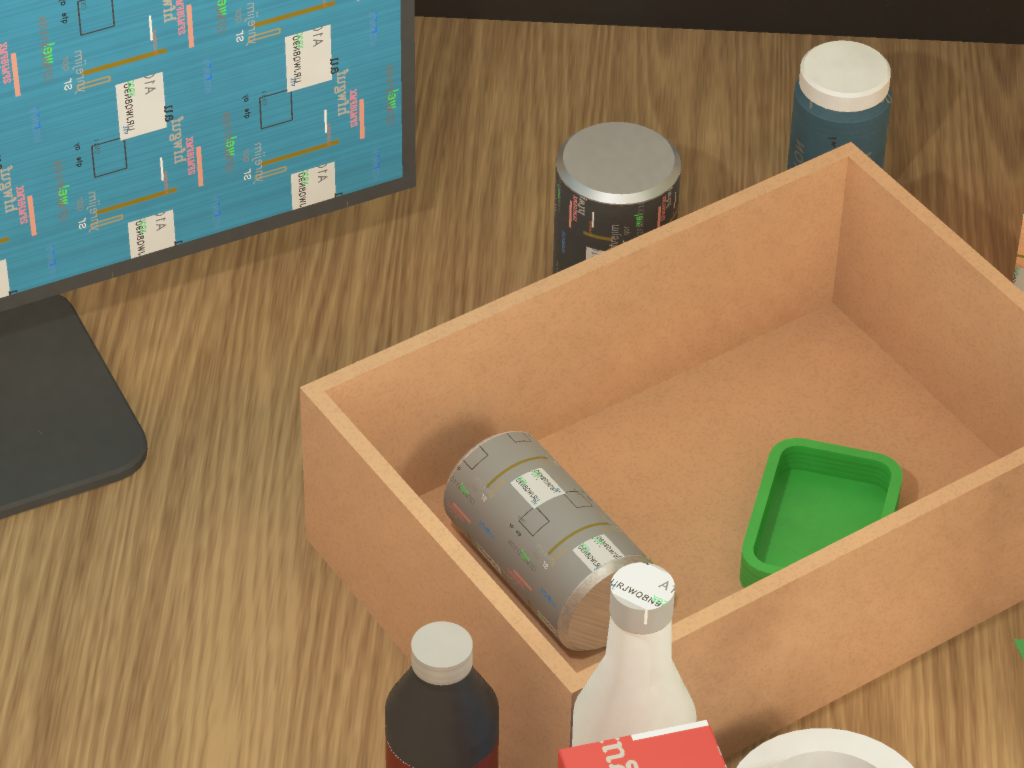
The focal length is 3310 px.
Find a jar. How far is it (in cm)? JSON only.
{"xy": [840, 102], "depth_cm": 202.2}
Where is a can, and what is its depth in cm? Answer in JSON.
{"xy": [541, 534], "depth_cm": 180.0}
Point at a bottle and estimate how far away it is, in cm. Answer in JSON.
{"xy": [635, 663], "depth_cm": 156.5}
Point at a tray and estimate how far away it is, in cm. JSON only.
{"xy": [814, 502], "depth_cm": 190.1}
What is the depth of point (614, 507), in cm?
190.0
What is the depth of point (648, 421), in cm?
195.1
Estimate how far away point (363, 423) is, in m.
1.835
